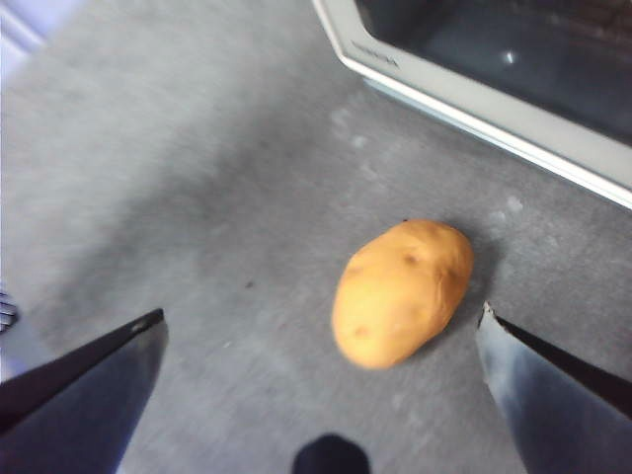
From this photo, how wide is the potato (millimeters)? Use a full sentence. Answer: The potato is roughly 61 mm across.
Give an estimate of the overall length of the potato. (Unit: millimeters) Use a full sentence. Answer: The physical length of the potato comes to roughly 94 mm.
